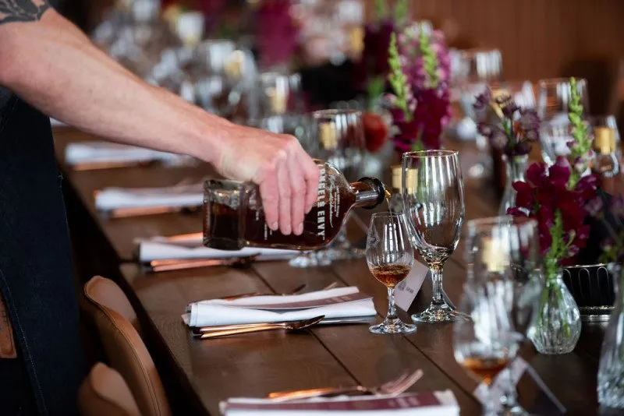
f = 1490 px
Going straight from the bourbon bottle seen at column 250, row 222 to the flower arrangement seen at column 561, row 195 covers thirty-six centimetres.
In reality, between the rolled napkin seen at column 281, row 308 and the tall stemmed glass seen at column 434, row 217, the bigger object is the rolled napkin.
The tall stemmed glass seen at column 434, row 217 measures six centimetres across.
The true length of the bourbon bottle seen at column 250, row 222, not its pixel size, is twenty-one centimetres.
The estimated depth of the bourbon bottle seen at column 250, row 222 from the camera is one hundred seventy centimetres.
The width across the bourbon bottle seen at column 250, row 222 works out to eight centimetres.
